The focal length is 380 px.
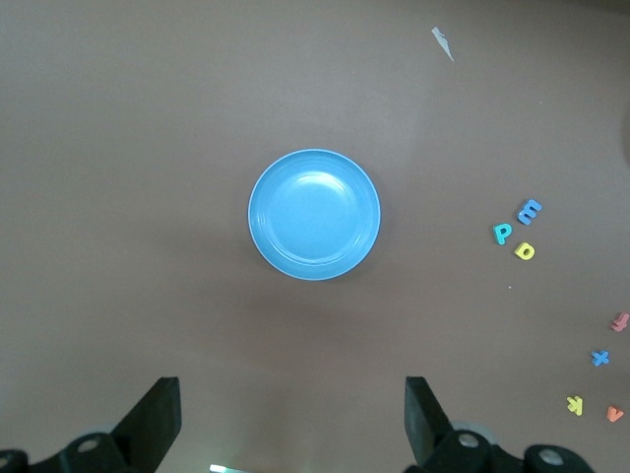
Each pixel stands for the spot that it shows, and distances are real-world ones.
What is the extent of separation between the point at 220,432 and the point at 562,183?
2.301 feet

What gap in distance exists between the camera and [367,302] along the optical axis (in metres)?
0.62

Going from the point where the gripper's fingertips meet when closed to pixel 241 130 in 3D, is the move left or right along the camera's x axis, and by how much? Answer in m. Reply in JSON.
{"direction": "left", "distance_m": 0.104}

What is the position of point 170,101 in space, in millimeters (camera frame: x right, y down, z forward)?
(-218, -205, 560)

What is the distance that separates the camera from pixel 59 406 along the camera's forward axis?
25.69 inches

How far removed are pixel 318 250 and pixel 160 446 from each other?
0.47 meters

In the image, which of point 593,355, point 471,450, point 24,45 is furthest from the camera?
point 593,355

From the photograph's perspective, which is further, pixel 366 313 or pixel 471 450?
pixel 366 313

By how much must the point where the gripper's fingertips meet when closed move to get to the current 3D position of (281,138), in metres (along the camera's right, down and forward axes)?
(-0.045, -0.216, 0.409)

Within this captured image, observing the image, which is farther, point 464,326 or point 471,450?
point 464,326

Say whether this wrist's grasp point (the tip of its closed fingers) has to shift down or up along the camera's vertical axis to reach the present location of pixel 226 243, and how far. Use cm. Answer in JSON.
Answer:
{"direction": "up", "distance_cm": 5.8}

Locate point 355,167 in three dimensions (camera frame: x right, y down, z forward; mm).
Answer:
(55, -108, 559)

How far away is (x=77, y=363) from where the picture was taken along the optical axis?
25.10 inches

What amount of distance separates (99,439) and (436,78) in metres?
0.59

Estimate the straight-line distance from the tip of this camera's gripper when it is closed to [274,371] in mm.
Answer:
510

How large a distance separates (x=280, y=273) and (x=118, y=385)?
13.51 inches

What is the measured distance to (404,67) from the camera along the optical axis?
0.56 meters

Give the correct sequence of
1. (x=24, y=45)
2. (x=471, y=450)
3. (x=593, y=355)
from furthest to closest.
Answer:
1. (x=593, y=355)
2. (x=24, y=45)
3. (x=471, y=450)

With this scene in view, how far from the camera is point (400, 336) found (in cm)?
63.6

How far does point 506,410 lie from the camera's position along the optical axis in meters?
0.67

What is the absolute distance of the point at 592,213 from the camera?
1.973ft

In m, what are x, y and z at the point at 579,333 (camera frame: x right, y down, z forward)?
(0.442, 0.157, 0.640)

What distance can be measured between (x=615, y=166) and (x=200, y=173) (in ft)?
2.11

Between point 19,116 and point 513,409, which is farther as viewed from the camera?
point 513,409

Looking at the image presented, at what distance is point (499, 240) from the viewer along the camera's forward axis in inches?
23.72

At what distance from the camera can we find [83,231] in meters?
0.59

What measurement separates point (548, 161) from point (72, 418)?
898 millimetres
